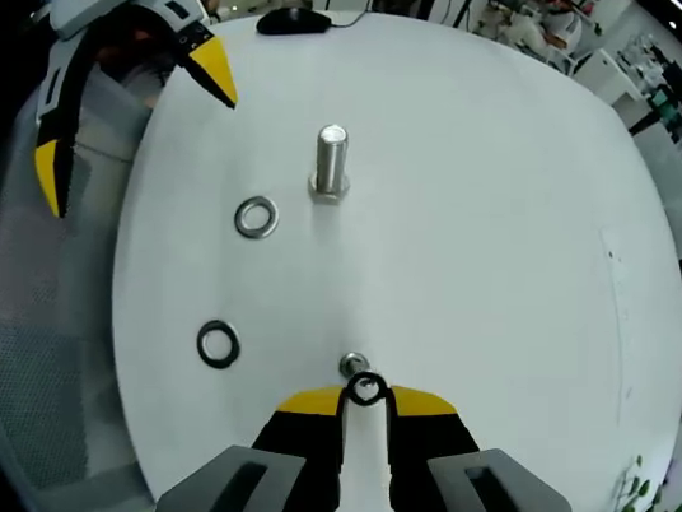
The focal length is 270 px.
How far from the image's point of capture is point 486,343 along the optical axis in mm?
189

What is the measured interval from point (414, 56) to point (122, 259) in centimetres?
42.4

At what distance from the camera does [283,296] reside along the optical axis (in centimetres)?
18.9

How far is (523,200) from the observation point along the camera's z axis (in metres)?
0.236

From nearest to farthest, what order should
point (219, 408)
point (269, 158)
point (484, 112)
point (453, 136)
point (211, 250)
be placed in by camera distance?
1. point (219, 408)
2. point (211, 250)
3. point (269, 158)
4. point (453, 136)
5. point (484, 112)

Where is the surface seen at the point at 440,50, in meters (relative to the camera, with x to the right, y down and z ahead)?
(0.150, -0.328, 0.313)

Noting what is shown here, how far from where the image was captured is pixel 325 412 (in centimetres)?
7.9

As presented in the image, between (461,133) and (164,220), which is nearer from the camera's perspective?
(164,220)

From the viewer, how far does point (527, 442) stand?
16.3 cm

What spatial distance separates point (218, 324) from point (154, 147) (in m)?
0.203

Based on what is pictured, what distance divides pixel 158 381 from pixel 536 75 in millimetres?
742

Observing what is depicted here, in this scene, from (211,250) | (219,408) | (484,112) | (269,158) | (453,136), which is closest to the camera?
(219,408)

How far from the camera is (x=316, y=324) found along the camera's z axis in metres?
0.185

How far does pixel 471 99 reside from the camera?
277 mm

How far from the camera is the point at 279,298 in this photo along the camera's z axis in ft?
0.616

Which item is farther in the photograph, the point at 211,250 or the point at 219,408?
the point at 211,250

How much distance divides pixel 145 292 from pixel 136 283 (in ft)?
0.045

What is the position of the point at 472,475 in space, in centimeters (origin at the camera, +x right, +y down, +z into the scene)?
(3.2, 5.4, 4.4)

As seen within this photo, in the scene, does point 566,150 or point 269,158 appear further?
point 566,150

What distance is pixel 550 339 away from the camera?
19.4cm

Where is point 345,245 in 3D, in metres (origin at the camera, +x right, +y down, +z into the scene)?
(0.003, -0.008, 0.203)

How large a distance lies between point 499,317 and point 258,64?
383mm

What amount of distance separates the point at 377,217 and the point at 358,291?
6.2cm
